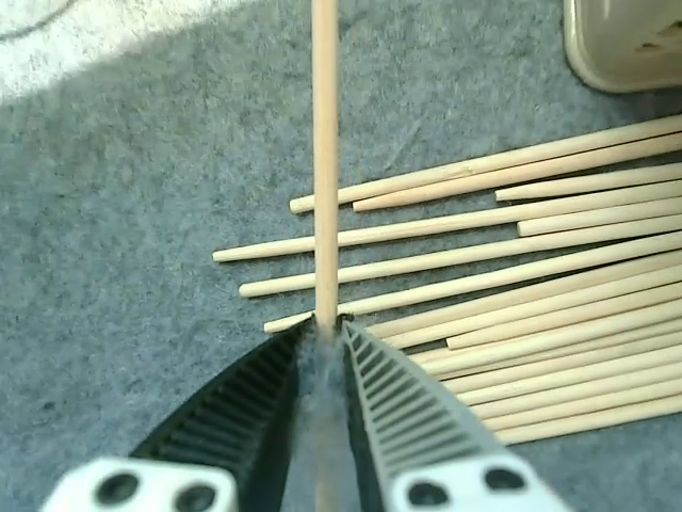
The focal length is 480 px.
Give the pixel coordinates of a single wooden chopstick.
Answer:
(325, 149)

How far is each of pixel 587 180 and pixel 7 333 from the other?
251 millimetres

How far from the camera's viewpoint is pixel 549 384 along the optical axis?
0.573 feet

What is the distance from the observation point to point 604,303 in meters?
0.168

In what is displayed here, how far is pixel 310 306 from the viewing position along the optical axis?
192 mm

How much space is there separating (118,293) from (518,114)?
0.176 metres

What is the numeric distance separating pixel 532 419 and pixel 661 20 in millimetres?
132

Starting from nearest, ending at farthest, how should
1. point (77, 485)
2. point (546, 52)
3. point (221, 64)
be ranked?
point (77, 485)
point (546, 52)
point (221, 64)

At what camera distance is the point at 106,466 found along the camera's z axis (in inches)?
2.98

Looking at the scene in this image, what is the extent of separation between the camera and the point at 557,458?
0.586ft

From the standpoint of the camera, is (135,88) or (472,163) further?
(135,88)

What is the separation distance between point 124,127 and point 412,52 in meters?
0.121

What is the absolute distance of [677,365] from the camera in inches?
6.53

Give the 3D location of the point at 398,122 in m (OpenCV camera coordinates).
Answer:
(0.021, -0.050, 0.180)

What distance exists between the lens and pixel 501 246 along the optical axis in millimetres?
172

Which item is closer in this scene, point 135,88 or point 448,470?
point 448,470

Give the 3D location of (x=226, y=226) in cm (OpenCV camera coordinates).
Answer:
(-4.7, -1.2, 19.6)

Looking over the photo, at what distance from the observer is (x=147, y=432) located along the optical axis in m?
0.212
